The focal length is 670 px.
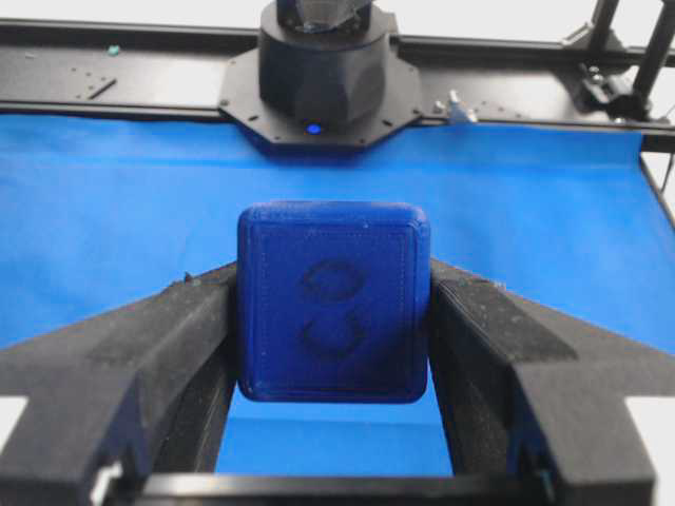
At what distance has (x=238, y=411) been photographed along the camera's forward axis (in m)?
0.439

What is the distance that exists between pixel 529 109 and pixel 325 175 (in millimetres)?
255

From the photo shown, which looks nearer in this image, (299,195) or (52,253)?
(52,253)

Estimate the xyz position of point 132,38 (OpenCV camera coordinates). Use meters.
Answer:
(-0.227, -0.247, 0.785)

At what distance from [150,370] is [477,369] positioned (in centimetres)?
5.3

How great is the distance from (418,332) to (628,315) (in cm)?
43.4

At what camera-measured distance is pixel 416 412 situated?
44.4 centimetres

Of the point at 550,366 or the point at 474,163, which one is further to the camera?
the point at 474,163

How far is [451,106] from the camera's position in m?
0.653

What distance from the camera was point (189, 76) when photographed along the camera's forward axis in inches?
29.16

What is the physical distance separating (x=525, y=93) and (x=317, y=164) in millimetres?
273

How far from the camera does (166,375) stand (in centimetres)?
10.1

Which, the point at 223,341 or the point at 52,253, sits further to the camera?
the point at 52,253

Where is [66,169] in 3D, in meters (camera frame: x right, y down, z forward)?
(-0.236, -0.072, 0.611)

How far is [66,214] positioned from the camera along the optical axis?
56.9 centimetres

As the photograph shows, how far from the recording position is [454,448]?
0.130 meters

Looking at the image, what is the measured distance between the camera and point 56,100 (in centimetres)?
66.3
